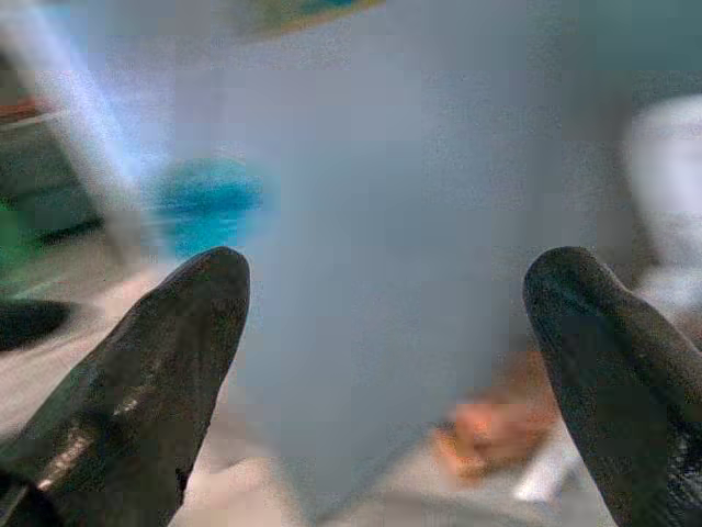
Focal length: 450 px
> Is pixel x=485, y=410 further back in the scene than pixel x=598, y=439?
Yep.
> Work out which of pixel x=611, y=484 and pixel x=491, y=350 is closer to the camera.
Pixel x=611, y=484.
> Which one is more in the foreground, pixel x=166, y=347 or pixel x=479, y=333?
Pixel x=166, y=347.
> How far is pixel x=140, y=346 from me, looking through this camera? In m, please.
0.065 metres.
